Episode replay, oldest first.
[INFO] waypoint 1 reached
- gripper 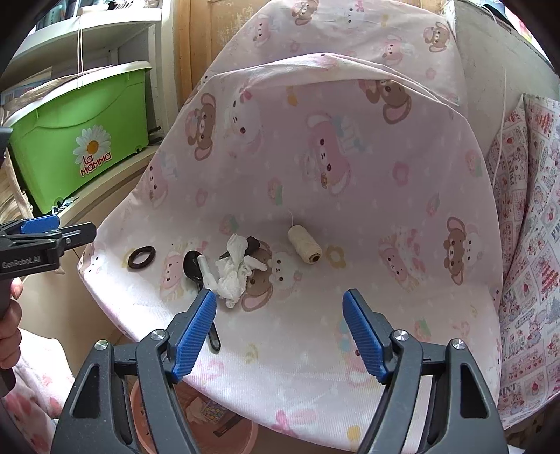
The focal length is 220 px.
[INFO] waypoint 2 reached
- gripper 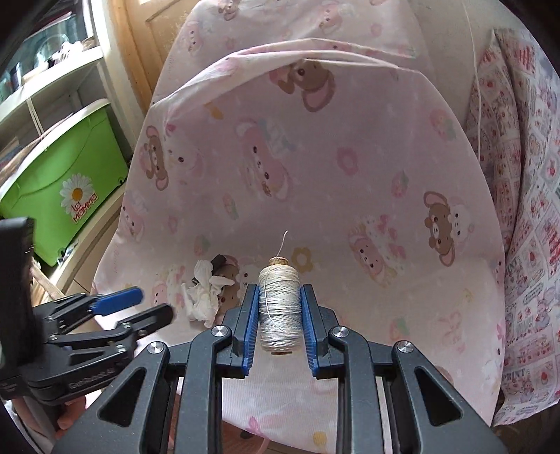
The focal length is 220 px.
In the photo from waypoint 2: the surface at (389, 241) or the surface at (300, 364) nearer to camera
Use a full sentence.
From the camera's viewpoint, the closer of the surface at (389, 241) and the surface at (300, 364) is the surface at (300, 364).
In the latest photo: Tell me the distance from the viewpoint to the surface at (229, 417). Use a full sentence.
The distance between the camera and the surface at (229, 417) comes out to 13.9 cm.
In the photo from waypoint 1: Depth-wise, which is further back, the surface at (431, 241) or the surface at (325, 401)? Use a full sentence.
Given the surface at (431, 241) and the surface at (325, 401), the farther one from the lens is the surface at (431, 241).
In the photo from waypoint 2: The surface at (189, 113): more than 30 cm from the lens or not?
No
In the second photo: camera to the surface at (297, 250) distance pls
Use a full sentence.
The surface at (297, 250) is at a depth of 25.7 cm.
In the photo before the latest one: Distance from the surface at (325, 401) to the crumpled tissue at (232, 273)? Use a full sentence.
The 3D distance between the crumpled tissue at (232, 273) and the surface at (325, 401) comes to 14.9 cm.
